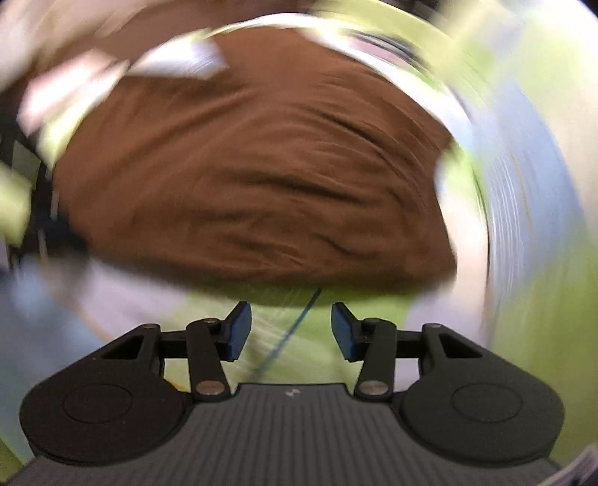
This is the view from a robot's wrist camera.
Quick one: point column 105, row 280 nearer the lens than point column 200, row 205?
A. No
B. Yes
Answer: B
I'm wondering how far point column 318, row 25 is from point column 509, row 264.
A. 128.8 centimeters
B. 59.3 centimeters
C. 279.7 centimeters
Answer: B
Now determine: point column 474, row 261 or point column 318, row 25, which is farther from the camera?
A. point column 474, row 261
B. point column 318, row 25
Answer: B
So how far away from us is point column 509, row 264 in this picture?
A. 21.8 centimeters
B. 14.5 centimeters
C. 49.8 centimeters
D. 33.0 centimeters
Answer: A
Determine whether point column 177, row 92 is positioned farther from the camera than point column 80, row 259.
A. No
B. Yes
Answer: B
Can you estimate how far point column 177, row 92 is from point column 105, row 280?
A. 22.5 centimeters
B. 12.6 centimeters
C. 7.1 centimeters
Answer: A
